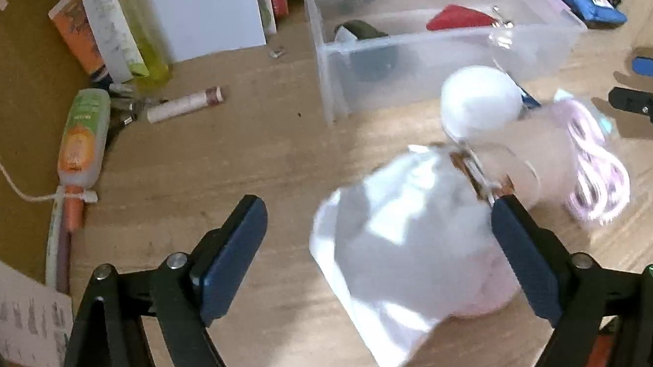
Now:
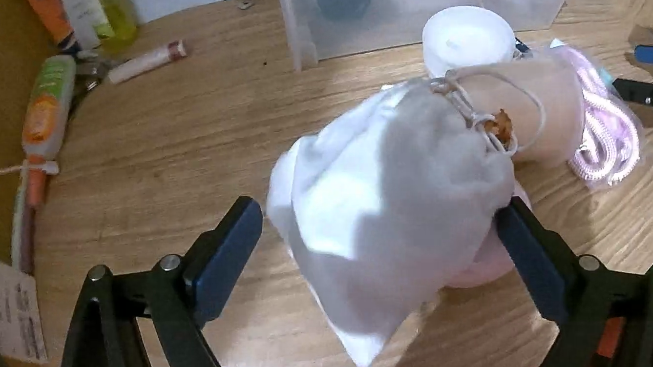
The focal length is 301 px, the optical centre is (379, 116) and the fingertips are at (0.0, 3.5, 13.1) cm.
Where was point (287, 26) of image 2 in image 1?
[322, 84]
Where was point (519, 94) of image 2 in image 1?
[521, 158]
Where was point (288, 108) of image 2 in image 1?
[323, 158]
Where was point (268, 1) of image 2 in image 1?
[298, 50]
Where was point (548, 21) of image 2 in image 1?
[554, 69]
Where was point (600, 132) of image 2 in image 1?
[594, 178]
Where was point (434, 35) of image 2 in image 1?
[451, 97]
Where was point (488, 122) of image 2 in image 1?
[495, 189]
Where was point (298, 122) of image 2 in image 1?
[333, 172]
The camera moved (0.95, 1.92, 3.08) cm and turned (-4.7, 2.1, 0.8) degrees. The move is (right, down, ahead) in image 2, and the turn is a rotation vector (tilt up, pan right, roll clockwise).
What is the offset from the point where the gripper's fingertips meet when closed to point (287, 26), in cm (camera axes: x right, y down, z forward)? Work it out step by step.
Match in image 1: (322, 84)
Lens distortion: too large to triangulate
Estimated depth ≈ 17.5 cm
Right of the camera ≈ -5.7 cm
Down from the camera ≈ -5.6 cm
From the fingertips = (right, down, depth) − fingertips = (-5.7, -5.6, 17.5) − (0.0, 3.5, 13.1) = (-5.7, -9.1, 4.4) cm
Between the fingers? no
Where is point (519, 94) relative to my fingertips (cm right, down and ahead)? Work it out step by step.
Match in image 1: (521, 158)
Lens distortion: too large to triangulate
Estimated depth ≈ 12.6 cm
Right of the camera ≈ 6.4 cm
Down from the camera ≈ -1.0 cm
From the fingertips = (right, down, depth) − fingertips = (6.4, -1.0, 12.6) − (0.0, 3.5, 13.1) = (6.4, -4.5, -0.5) cm
Between the fingers? no
